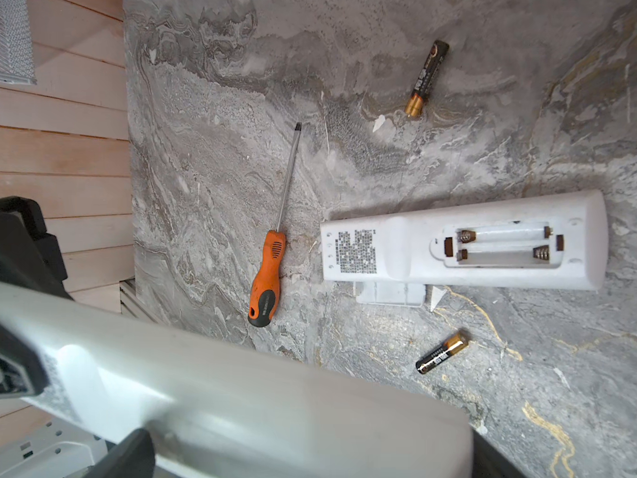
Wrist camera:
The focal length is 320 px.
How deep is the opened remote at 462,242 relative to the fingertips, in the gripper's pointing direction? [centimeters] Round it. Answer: 12
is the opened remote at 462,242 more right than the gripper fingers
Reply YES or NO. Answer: YES.
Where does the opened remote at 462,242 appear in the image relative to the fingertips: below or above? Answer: Above.
